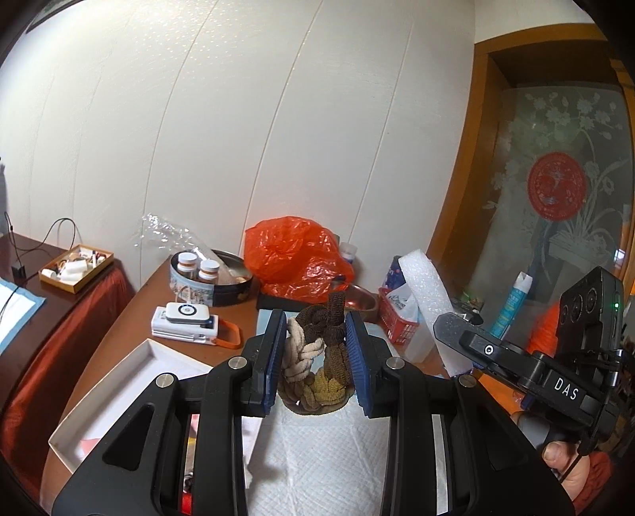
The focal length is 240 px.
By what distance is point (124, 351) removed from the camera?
0.347 metres

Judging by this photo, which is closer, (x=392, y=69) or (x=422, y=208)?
(x=392, y=69)

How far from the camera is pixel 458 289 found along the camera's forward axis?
3.309ft

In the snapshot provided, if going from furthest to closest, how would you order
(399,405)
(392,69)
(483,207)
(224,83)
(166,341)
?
(483,207) > (392,69) > (224,83) > (166,341) > (399,405)

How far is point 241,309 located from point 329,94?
76.3 cm

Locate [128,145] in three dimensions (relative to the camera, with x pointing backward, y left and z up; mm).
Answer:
(-615, 666, 407)

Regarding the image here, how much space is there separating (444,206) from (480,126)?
419mm

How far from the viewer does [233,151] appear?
2.384 ft

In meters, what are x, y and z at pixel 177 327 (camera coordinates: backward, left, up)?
(-0.434, 0.283, -0.140)

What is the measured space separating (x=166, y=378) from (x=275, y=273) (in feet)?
1.958

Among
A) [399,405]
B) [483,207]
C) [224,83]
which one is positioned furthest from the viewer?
[483,207]

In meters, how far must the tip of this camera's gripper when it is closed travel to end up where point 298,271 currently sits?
0.550

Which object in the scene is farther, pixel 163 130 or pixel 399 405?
pixel 163 130

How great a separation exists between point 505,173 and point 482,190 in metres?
0.147

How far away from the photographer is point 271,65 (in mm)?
634

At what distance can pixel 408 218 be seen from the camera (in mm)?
953

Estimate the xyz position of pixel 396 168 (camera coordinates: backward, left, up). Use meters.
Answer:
(-0.865, -0.318, 0.355)

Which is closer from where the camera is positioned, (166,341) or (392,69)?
(166,341)

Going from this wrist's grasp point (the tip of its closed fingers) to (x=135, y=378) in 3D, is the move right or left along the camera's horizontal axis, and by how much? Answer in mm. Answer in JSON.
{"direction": "left", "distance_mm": 315}

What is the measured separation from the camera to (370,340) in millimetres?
93

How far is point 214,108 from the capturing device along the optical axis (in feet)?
2.145

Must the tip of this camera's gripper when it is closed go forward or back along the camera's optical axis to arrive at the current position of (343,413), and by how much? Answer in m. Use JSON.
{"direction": "forward", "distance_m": 0.270}

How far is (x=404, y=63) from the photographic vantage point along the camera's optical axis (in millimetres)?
705

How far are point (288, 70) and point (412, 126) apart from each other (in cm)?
51.9

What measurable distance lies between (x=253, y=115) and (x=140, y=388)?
2.664 feet

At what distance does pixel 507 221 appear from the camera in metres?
0.793

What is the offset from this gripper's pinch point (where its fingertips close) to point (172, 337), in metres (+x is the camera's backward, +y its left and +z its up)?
(-0.303, 0.299, -0.129)
